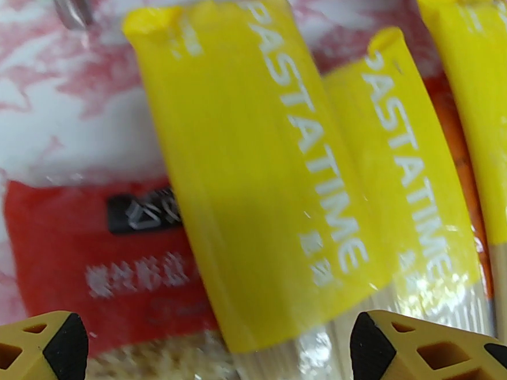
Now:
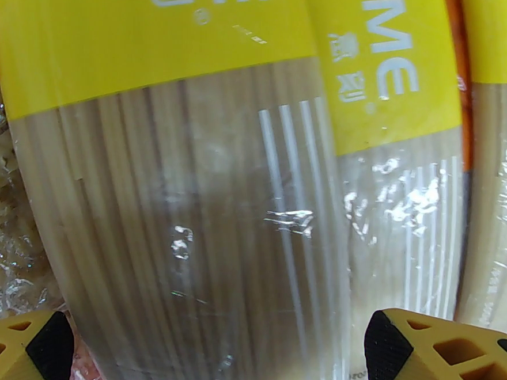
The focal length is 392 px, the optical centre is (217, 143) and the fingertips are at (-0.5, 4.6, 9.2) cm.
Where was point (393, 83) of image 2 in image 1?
[436, 271]
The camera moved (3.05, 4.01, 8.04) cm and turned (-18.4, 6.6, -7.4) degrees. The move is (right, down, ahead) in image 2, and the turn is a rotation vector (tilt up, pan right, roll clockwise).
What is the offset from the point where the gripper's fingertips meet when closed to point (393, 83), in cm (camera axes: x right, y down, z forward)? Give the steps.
In image 1: (436, 271)
Lens distortion: too large to triangulate
Estimated depth ≈ 11.7 cm
Right of the camera ≈ 5.8 cm
Down from the camera ≈ -2.0 cm
From the fingertips = (right, down, depth) − fingertips = (5.8, -2.0, 11.7) − (-0.5, 4.6, 9.2) = (6.3, -6.6, 2.5) cm
Between the fingers? no
